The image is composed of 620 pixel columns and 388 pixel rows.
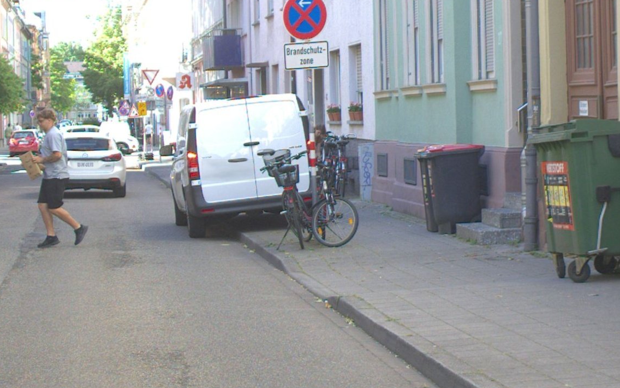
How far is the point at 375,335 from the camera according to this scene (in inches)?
551

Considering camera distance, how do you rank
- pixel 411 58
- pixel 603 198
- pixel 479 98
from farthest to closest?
pixel 411 58 → pixel 479 98 → pixel 603 198

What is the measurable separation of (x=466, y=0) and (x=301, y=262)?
5417mm

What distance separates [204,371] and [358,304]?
3.78 meters

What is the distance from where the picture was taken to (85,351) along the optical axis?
13.0m

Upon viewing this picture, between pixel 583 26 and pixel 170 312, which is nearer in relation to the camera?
pixel 170 312

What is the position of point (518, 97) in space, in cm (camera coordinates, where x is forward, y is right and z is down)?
(2232, 249, -115)

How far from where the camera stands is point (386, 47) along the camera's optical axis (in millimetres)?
32716

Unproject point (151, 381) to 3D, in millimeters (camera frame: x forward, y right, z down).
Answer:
(11373, -961, 1131)

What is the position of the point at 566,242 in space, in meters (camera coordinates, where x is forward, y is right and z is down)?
(16.41, 2.24, 0.42)

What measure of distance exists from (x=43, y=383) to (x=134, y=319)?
3.77 meters

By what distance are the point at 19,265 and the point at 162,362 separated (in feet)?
30.1

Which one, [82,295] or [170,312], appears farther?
[82,295]

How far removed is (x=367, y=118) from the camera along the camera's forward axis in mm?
35298

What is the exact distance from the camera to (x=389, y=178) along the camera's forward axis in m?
32.1

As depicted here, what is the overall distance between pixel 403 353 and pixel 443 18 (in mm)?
13341

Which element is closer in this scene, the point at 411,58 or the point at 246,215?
the point at 246,215

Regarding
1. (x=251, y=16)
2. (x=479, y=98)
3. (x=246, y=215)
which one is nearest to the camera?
(x=479, y=98)

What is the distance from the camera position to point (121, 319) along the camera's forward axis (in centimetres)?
1506

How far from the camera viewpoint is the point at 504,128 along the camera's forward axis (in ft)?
75.9

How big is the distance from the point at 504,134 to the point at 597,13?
3966 millimetres

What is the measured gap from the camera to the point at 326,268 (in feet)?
65.3

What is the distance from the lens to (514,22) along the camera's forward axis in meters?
22.4
